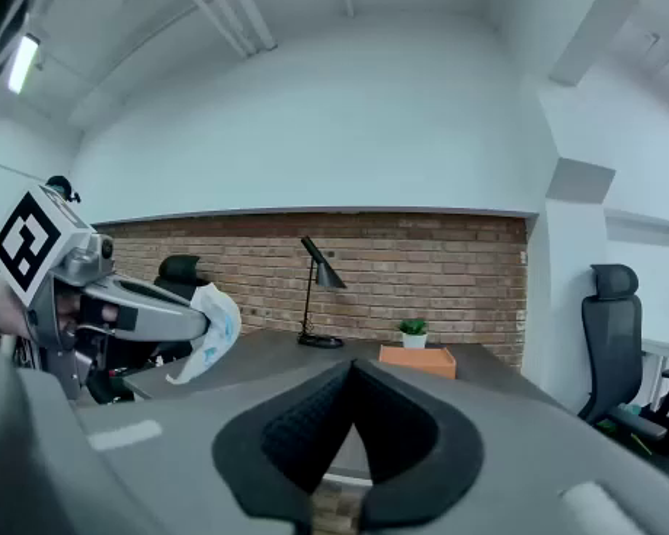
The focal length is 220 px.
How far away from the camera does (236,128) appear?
1.229m

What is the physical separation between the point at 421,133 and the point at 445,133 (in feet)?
0.435

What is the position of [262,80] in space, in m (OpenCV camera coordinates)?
(-0.533, -1.295, 1.207)

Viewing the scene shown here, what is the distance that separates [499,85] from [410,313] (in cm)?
146.6

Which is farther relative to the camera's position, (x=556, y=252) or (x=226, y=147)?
(x=226, y=147)

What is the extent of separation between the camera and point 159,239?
1542 millimetres

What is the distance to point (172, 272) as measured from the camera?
125.6cm

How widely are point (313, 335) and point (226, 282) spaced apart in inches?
26.01

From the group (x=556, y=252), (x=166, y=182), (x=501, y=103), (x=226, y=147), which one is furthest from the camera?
(x=166, y=182)

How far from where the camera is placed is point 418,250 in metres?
1.087

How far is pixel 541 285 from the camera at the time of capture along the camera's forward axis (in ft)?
2.676

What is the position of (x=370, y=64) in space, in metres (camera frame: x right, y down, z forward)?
(0.200, -1.252, 1.027)

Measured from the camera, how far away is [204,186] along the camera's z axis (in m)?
1.271

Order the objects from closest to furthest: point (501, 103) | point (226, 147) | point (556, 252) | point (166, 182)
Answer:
point (556, 252)
point (501, 103)
point (226, 147)
point (166, 182)

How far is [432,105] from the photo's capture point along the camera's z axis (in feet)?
3.093

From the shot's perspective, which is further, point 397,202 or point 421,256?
point 421,256

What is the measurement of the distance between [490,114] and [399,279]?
42.09 inches

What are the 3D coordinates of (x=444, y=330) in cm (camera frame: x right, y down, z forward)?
(56.1, 33.5, 104.0)

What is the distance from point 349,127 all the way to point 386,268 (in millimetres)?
790

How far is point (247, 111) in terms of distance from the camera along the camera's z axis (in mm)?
1215

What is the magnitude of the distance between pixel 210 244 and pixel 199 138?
2.559ft

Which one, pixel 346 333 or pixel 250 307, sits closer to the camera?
pixel 346 333

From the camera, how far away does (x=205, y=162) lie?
1.281 meters
